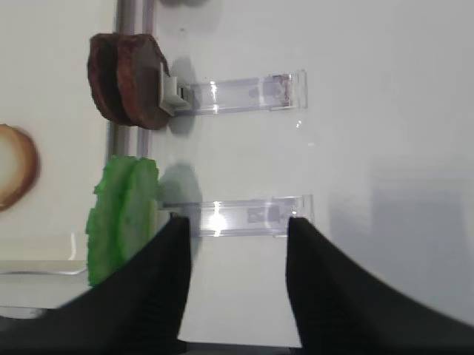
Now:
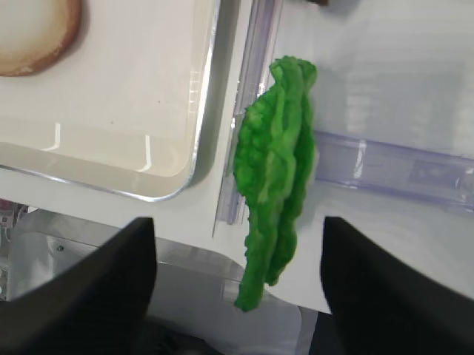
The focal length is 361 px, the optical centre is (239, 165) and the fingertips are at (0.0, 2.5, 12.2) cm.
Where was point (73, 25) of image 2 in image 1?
[29, 172]
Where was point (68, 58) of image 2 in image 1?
[27, 194]
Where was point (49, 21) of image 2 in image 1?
[13, 170]
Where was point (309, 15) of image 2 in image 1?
[167, 138]
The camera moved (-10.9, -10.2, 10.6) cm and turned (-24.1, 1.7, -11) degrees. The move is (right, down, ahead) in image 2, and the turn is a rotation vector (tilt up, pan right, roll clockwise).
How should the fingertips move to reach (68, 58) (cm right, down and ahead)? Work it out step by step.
In image 1: (27, 194)
Lens distortion: small
Without the rotation = (27, 194) rotated by (24.1, -1.7, 11) degrees = (7, -11)
Disparity in y = -11 - 58 = -69 px
Pixels from centre = -11 - 165 = -176 px
Depth = (focal length × move down - pixels from centre × move ahead) / disparity = (361 × (-10.2) - (-176) × 10.6) / (-69) = (-3682.2 - (-1865.6)) / (-69) = -1816.6 / (-69) = 26.3 cm
Right of the camera = (x - centre x) × depth / focal length = (68 - 239) × 26.3 / 361 = -12.5 cm
Down from the camera = (y - centre y) × depth / focal length = (58 - 165) × 26.3 / 361 = -7.8 cm
Offset = (right, down, depth) - fingertips = (-12.5, -7.8, 26.3) - (0.0, 2.5, 12.2) = (-12.5, -10.3, 14.1) cm
Between the fingers? no
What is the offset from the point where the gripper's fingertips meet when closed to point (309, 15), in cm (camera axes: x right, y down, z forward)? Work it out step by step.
In image 1: (167, 138)
Lens distortion: small
Without the rotation = (167, 138) rotated by (24.1, -1.7, 11) degrees = (168, -47)
Disparity in x = 168 - 309 = -141 px
Pixels from centre = 168 - 239 = -71 px
Depth = (focal length × move right - pixels from centre × move ahead) / disparity = (361 × (-10.9) - (-71) × 10.6) / (-141) = (-3934.9 - (-752.6)) / (-141) = -3182.3 / (-141) = 22.6 cm
Right of the camera = (x - centre x) × depth / focal length = (309 - 239) × 22.6 / 361 = 4.4 cm
Down from the camera = (y - centre y) × depth / focal length = (15 - 165) × 22.6 / 361 = -9.4 cm
Offset = (right, down, depth) - fingertips = (4.4, -9.4, 22.6) - (0.0, 2.5, 12.2) = (4.4, -11.9, 10.4) cm
Between the fingers? no
